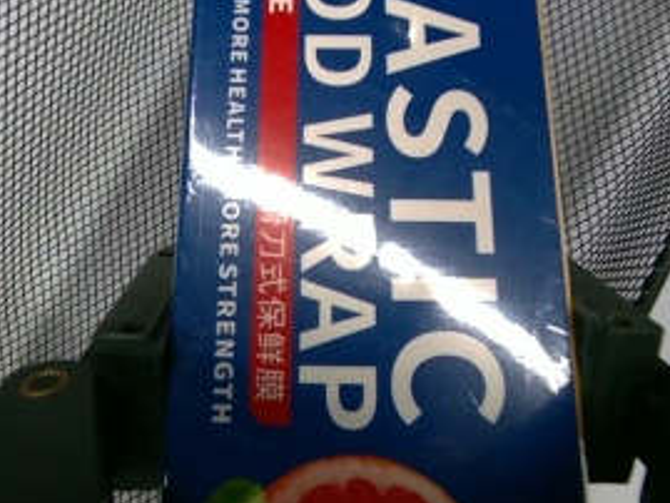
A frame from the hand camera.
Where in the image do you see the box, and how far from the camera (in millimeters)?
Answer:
x=377, y=247, 62 mm
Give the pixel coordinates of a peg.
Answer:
not in the image
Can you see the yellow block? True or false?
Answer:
false
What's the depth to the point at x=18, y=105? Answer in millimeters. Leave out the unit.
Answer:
212
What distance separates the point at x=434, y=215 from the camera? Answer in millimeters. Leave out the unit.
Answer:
64
